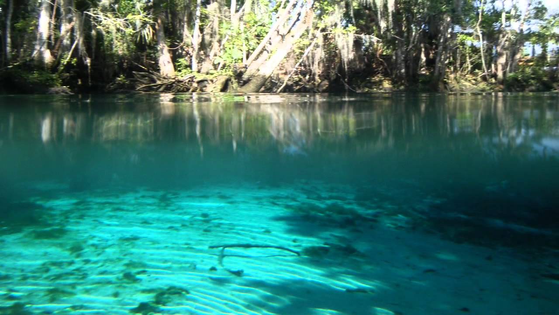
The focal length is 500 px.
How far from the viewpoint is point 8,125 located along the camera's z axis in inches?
276

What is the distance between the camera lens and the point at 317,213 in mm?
2955

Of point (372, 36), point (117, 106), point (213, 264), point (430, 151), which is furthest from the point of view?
point (372, 36)

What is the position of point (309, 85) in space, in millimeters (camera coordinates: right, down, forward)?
(1269, -3004, 20891)

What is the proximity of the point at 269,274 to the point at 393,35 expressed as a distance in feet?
69.3

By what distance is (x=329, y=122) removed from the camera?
7695mm

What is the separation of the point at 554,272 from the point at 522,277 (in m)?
0.16

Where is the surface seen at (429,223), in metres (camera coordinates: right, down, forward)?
(0.82, 0.36, 2.72)

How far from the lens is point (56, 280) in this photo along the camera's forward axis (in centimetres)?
202

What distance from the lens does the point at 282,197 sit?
3.31m

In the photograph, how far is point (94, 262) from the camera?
7.23ft

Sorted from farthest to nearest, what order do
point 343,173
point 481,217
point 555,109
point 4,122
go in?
point 555,109 → point 4,122 → point 343,173 → point 481,217

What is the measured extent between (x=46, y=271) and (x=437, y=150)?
3823mm

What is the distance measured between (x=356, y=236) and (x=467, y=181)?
58.8 inches

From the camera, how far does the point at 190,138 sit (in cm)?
582

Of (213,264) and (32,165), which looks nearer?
(213,264)

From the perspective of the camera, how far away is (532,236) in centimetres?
250

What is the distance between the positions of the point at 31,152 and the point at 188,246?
10.5 ft

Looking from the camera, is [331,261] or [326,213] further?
[326,213]

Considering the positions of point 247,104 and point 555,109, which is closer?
point 555,109

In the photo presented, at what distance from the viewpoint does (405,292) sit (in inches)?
75.2

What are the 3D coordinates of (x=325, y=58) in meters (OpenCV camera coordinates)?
(1.89, -4.04, 20.52)

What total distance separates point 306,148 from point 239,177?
1.40 meters
